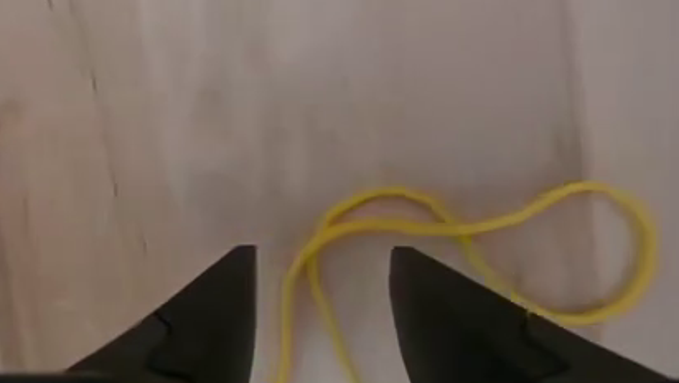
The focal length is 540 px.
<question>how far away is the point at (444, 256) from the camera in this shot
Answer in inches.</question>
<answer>Its depth is about 4.8 inches.</answer>
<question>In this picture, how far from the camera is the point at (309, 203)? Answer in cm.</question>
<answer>11.7 centimeters.</answer>
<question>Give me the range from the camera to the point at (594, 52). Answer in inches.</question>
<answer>Depth: 4.7 inches.</answer>
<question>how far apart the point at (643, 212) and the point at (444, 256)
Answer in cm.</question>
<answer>I'd say 4.5 centimeters.</answer>
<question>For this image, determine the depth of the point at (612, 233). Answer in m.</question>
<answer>Approximately 0.126 meters.</answer>
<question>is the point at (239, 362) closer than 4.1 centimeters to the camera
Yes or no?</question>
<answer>no</answer>
